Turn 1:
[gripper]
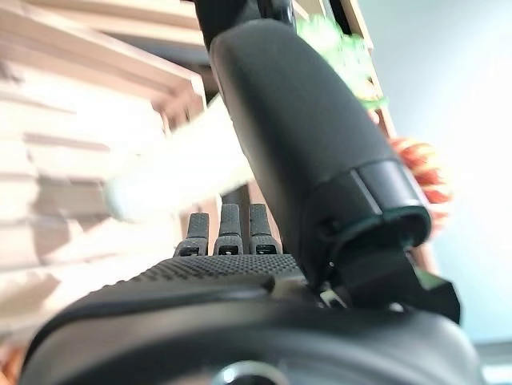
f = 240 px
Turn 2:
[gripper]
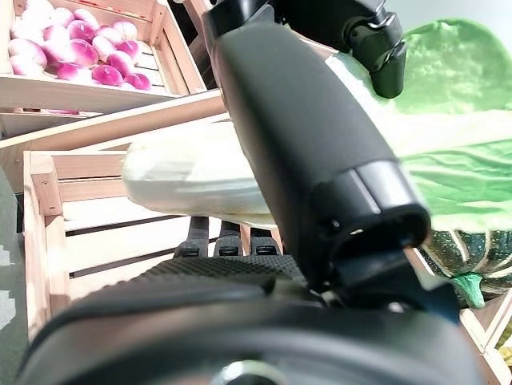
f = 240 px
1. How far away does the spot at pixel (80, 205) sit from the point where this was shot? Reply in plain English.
From where the picture was taken, the spot at pixel (80, 205) is about 27.3 centimeters away.
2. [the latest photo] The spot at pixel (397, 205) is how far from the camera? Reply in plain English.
Seen from the camera, the spot at pixel (397, 205) lies at a depth of 5.0 centimeters.
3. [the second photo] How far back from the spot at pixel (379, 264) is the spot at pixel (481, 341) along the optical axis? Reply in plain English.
The range offset of the spot at pixel (481, 341) beyond the spot at pixel (379, 264) is 6.4 centimeters.
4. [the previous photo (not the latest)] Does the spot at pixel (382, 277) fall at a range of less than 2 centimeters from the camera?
nope
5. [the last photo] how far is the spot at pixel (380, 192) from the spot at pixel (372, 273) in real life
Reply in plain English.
Going straight from the spot at pixel (372, 273) to the spot at pixel (380, 192) covers 2.0 centimeters.
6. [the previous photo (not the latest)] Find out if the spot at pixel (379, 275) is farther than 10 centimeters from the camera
nope
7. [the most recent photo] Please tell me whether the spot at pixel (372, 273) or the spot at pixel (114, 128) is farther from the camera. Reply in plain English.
Of the spot at pixel (372, 273) and the spot at pixel (114, 128), the one farther from the camera is the spot at pixel (114, 128).
